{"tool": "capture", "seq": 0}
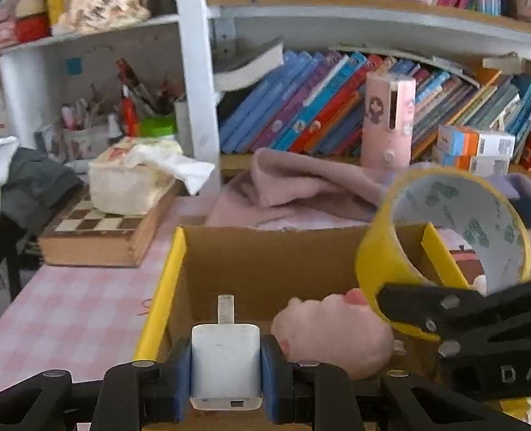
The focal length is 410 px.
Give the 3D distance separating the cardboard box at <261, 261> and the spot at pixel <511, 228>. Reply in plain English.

Roughly 0.234 metres in a straight line.

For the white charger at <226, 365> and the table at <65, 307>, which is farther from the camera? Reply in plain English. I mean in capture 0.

The table is further.

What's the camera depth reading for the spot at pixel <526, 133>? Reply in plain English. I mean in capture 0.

That's 0.671 metres.

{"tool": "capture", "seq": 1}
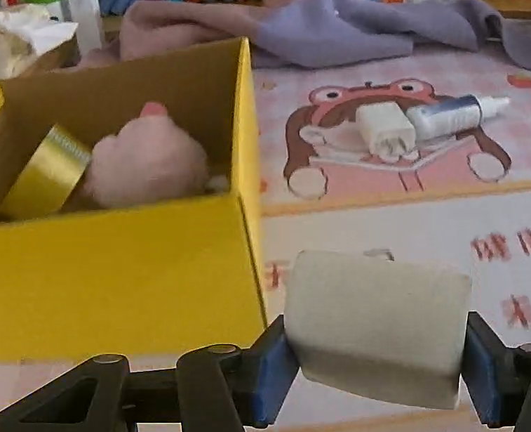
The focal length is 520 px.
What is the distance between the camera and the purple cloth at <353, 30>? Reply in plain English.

Roughly 0.602 metres.

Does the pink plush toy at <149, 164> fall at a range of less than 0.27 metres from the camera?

No

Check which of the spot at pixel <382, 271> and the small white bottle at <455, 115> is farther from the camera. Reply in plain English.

The farther one is the small white bottle at <455, 115>.

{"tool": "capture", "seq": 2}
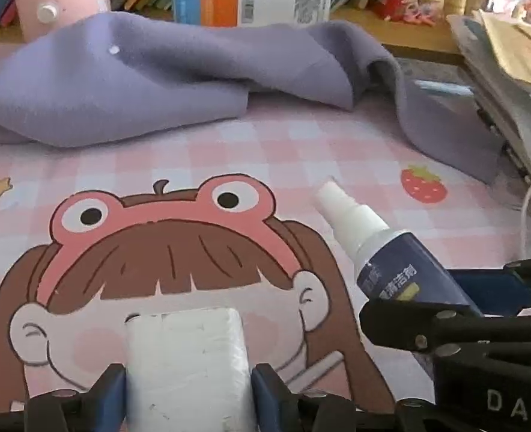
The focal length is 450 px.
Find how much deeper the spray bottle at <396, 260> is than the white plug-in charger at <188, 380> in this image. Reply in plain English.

Approximately 0.048 metres.

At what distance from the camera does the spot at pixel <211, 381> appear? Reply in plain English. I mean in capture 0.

Looks like 0.119 metres.

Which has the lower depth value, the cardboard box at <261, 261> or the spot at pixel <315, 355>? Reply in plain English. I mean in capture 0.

It looks like the spot at pixel <315, 355> is nearer.

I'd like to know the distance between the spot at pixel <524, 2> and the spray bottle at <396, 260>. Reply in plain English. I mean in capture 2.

Best guess: 0.403 metres.

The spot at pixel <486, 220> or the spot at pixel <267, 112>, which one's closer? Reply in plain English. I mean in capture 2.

the spot at pixel <486, 220>

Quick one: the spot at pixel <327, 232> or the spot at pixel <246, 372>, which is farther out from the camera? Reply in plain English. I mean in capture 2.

The spot at pixel <327, 232> is further away.

